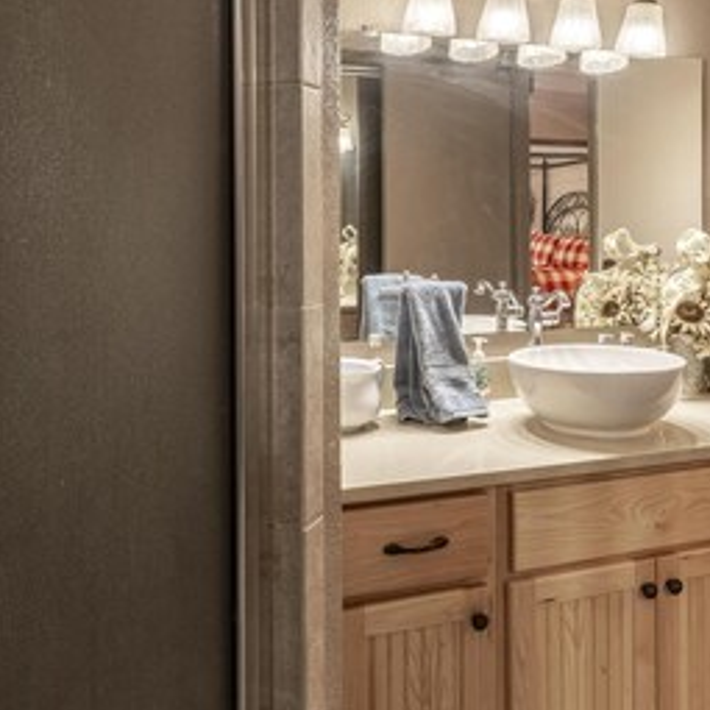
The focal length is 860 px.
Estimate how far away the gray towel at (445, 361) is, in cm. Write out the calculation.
Opposite edges: (420, 278), (445, 426)
Real span ≈ 34.9 cm
Apparent span = √((445 − 420)² + (426 − 278)²) = 150 px
Depth = focal length × real span ÷ apparent span = 860 × 34.9 ÷ 150 = 200.1 cm
